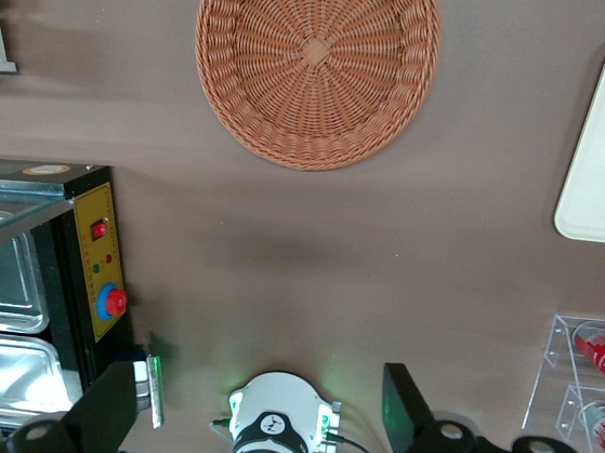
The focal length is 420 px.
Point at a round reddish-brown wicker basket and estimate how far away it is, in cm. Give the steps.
Position in the image: (318, 58)
Edge pixels: (198, 69), (435, 69)
Apparent size = 435 - 198 = 237 px
True size: about 28.9 cm
Depth = focal length * true size / apparent size = 420 * 28.9 / 237 = 51.2 cm
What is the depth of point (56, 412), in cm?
69.6
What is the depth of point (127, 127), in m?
0.621
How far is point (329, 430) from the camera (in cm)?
77.1
